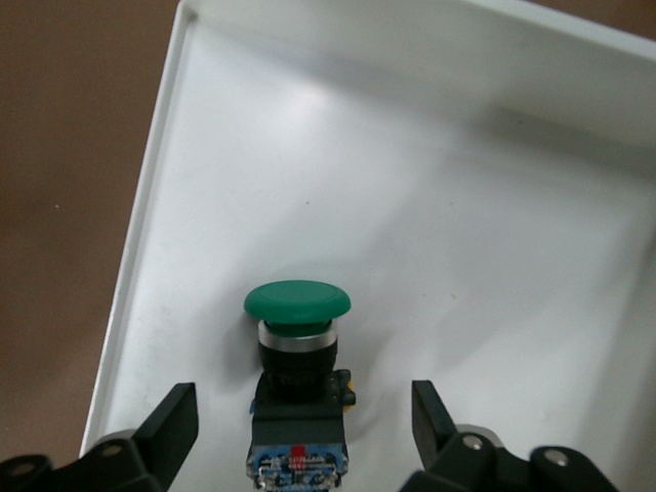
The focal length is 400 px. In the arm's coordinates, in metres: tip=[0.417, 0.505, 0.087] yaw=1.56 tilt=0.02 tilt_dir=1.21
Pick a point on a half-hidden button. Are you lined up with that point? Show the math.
Half-hidden button: pixel (297, 349)
Going straight down, the gripper lands at: (304, 391)
Error right in the picture: about -0.001 m
Error up in the picture: about 0.026 m
Picture right, in the arm's axes = (cos(yaw), sin(yaw)) = (cos(1.56), sin(1.56)) = (0.011, 1.000)
Picture up, in the arm's axes = (-sin(yaw), cos(yaw)) = (-1.000, 0.011)
Move = error right * picture right + error up * picture up = -0.001 * (0.011, 1.000) + 0.026 * (-1.000, 0.011) = (-0.026, -0.001) m
New position = tip + move = (0.417, 0.505) + (-0.026, -0.001) = (0.391, 0.504) m
Distance to move = sqrt((-0.026)^2 + (-0.001)^2) = 0.026 m
Lined up (within 0.02 m)? 0.026 >= 0.02, so no
